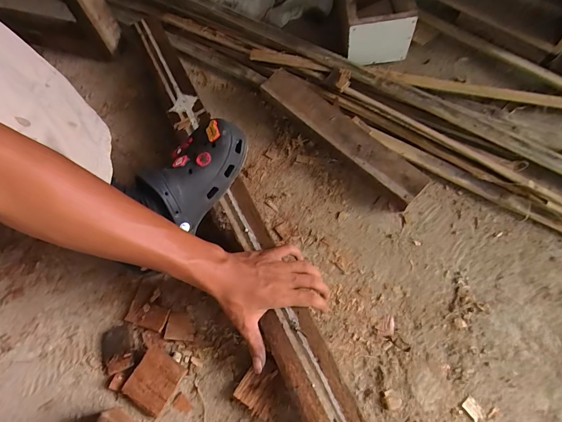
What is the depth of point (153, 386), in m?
0.416
